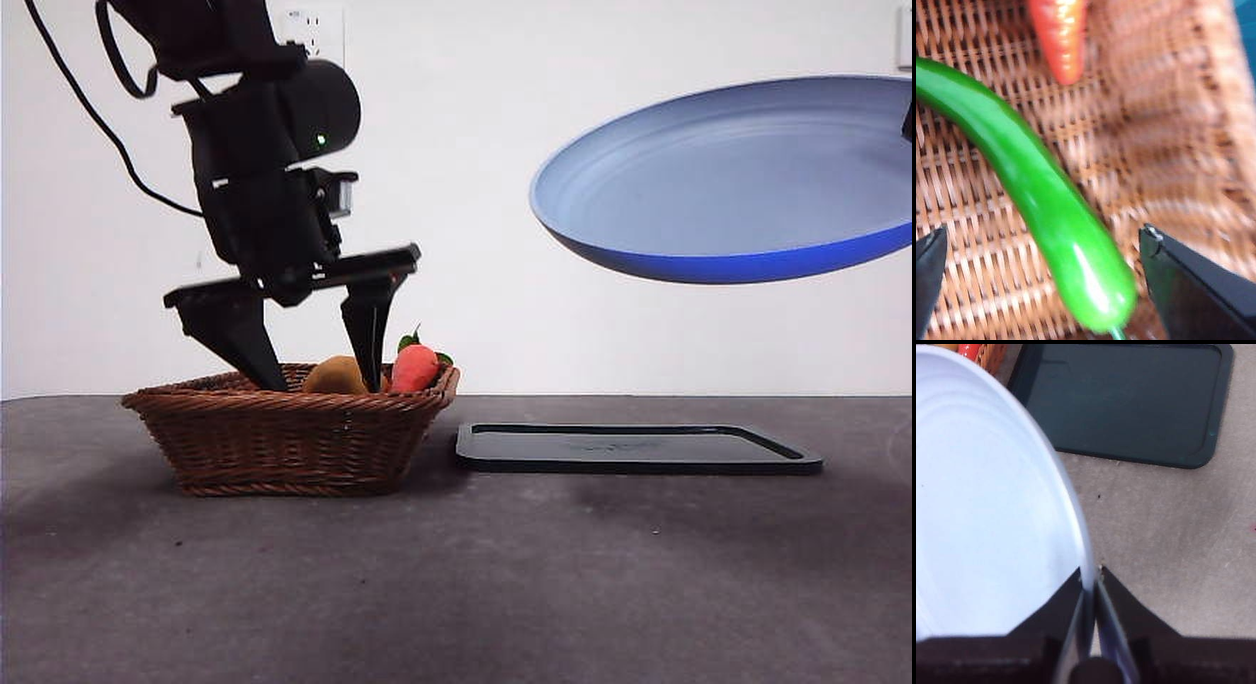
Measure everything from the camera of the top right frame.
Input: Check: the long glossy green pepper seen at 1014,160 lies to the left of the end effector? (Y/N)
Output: Y.
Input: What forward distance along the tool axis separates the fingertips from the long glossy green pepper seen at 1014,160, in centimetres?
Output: 3.7 cm.
